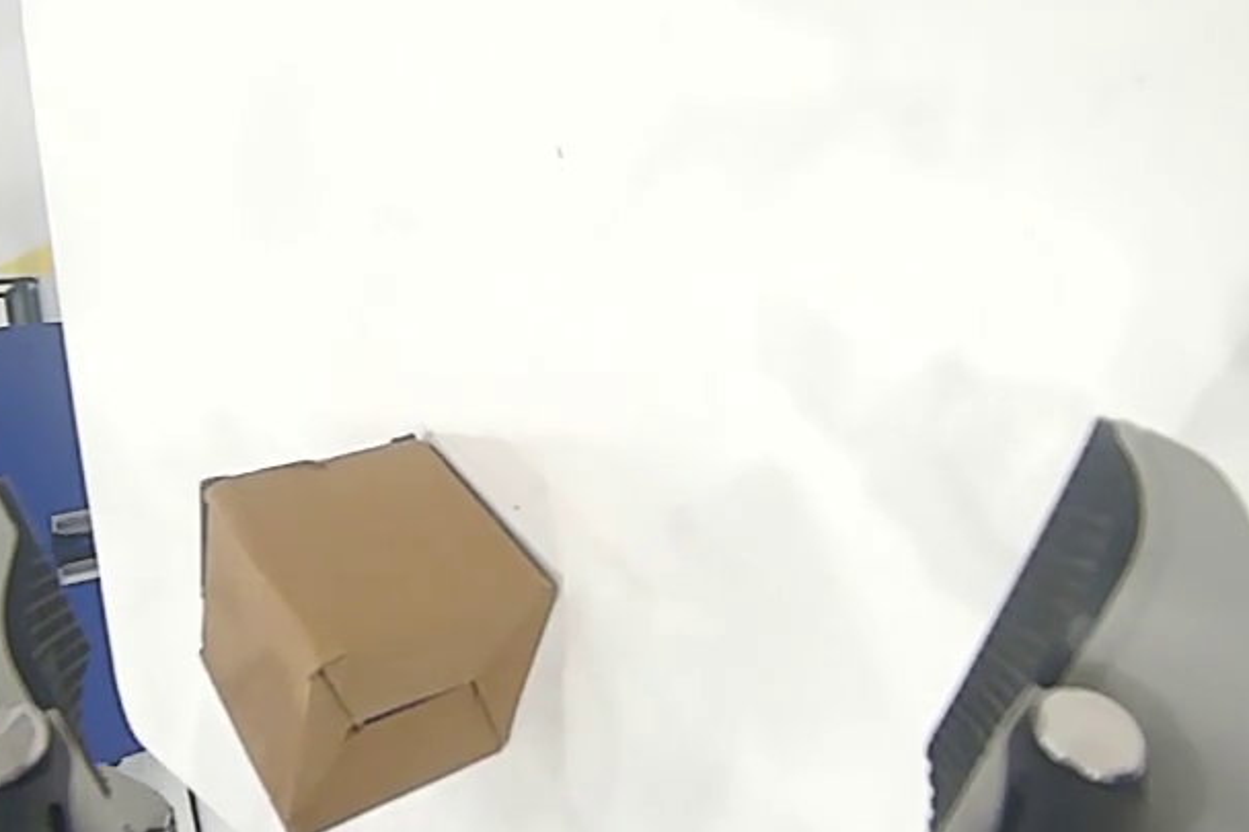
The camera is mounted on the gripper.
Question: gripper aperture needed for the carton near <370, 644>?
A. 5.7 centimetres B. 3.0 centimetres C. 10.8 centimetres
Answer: C. 10.8 centimetres

